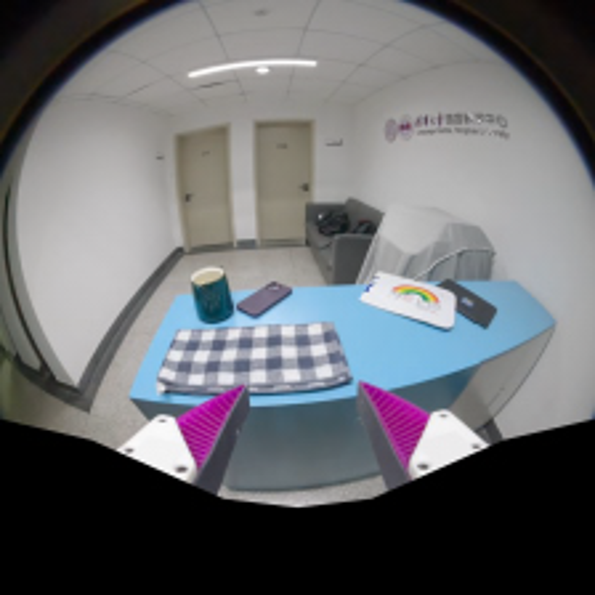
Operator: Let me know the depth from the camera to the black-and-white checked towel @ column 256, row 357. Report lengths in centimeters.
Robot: 45.4
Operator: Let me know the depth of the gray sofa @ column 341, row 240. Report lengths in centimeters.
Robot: 193.2
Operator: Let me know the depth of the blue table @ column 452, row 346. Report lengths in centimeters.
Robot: 47.9
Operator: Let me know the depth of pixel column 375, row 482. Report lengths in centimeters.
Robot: 85.0
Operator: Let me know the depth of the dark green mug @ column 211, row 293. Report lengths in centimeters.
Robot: 54.3
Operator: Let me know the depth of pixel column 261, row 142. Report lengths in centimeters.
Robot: 310.5
